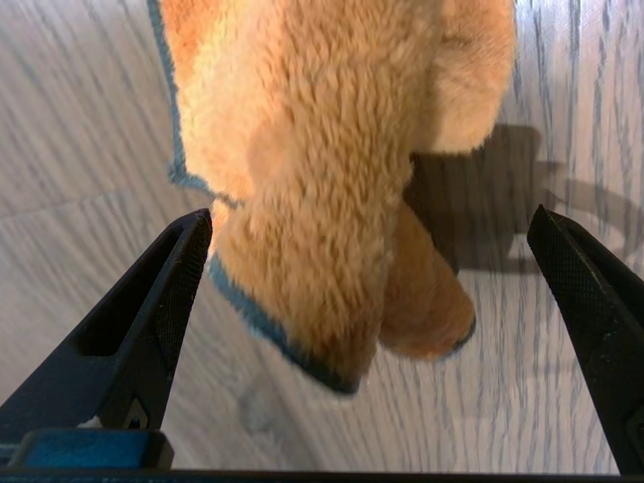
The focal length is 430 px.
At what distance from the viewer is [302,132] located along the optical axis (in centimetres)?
9.2

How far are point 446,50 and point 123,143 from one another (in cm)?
12.8

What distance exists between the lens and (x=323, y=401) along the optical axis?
24.2 centimetres

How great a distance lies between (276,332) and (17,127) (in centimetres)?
15.6

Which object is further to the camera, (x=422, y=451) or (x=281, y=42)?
(x=422, y=451)

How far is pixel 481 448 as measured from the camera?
9.61 inches

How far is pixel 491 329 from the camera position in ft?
0.634

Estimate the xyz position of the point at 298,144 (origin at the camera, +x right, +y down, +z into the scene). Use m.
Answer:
(-0.005, -0.021, 0.091)

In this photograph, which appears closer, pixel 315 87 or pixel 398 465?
pixel 315 87

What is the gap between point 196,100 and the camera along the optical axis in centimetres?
14.1

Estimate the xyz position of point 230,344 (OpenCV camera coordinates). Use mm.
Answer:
(-48, 54, 228)

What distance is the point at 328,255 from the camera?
8.8 cm

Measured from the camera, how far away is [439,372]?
21.5 cm

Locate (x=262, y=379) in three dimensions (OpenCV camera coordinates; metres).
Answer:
(-0.033, 0.076, 0.240)

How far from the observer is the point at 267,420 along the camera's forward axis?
26.1cm

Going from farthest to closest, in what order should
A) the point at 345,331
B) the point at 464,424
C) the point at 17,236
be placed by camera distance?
1. the point at 464,424
2. the point at 17,236
3. the point at 345,331

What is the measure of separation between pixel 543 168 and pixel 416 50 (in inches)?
3.08

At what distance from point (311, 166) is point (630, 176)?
12.4 cm

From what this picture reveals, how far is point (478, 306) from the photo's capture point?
7.36 inches

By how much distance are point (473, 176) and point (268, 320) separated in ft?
0.329

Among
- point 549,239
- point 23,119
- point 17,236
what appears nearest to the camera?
point 549,239

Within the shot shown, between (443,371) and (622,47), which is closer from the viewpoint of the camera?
(622,47)

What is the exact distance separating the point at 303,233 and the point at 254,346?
15.1cm
